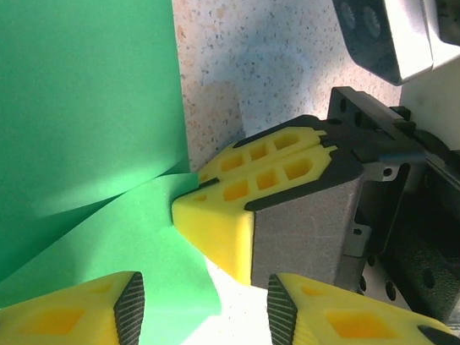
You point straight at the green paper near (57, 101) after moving 0.043 metres to the left and 0.047 metres up.
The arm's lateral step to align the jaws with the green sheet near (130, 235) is 0.028 metres to the left.
